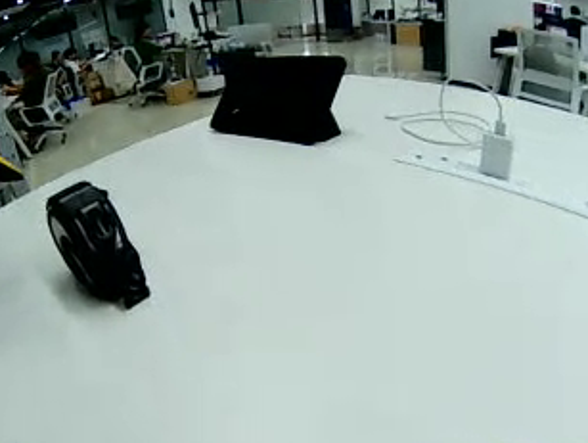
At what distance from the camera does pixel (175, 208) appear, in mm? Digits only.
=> 436
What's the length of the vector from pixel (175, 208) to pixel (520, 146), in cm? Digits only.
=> 51.4
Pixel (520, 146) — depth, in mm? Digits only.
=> 563
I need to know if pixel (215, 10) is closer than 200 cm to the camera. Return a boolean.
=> false
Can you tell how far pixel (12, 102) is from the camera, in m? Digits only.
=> 3.530
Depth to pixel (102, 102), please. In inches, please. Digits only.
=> 200.5
